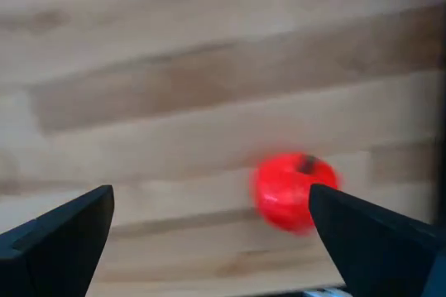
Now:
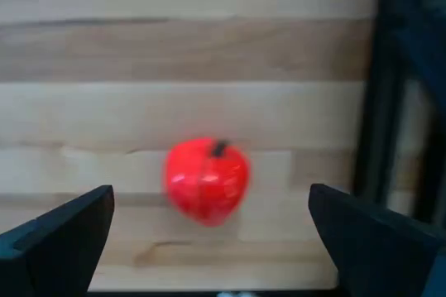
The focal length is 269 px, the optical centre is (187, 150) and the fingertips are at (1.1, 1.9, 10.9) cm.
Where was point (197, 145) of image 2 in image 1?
[283, 163]
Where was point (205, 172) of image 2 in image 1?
[293, 188]
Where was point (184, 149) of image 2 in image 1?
[270, 168]
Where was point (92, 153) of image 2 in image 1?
[172, 181]
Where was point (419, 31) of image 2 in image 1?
out of view
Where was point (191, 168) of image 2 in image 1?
[279, 185]
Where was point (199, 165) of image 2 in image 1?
[287, 182]
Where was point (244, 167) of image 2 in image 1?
[333, 178]
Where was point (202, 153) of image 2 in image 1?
[290, 171]
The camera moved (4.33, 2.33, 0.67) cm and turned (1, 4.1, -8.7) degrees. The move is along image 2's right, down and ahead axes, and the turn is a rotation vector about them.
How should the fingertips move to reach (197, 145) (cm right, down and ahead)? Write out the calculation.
Match in image 1: (283, 163)
Lens distortion: small
Corrected for the turn = (283, 163) rotated by (-1, -4.1, 8.7) degrees = (259, 180)
Shift in x = 259 - 197 = 62 px
Pixels from centre = 259 - 187 = 72 px
Depth = (focal length * move right - pixels from centre * move ahead) / shift = (269 * 4.33 - 72 * 0.67) / 62 = (1164.77 - 48.24) / 62 = 1116.53 / 62 = 18.0 cm
Right of the camera = (x - centre x) * depth / focal length = (197 - 187) * 18.0 / 269 = 0.7 cm
Down from the camera = (y - centre y) * depth / focal length = (145 - 150) * 18.0 / 269 = -0.3 cm
From the fingertips = (right, down, depth) - fingertips = (0.7, -0.3, 18.0) - (1.1, 1.9, 10.9) = (-0.4, -2.2, 7.1) cm
Between the fingers? no
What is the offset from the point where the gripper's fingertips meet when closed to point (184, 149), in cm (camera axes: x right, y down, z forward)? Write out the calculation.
Match in image 1: (270, 168)
Lens distortion: small
Corrected for the turn = (270, 168) rotated by (-1, -4.1, 8.7) degrees = (246, 183)
Shift in x = 246 - 184 = 62 px
Pixels from centre = 246 - 187 = 59 px
Depth = (focal length * move right - pixels from centre * move ahead) / shift = (269 * 4.33 - 59 * 0.67) / 62 = (1164.77 - 39.53) / 62 = 1125.24 / 62 = 18.1 cm
Right of the camera = (x - centre x) * depth / focal length = (184 - 187) * 18.1 / 269 = -0.2 cm
Down from the camera = (y - centre y) * depth / focal length = (149 - 150) * 18.1 / 269 = -0.1 cm
From the fingertips = (right, down, depth) - fingertips = (-0.2, -0.1, 18.1) - (1.1, 1.9, 10.9) = (-1.3, -2.0, 7.2) cm
Between the fingers? no
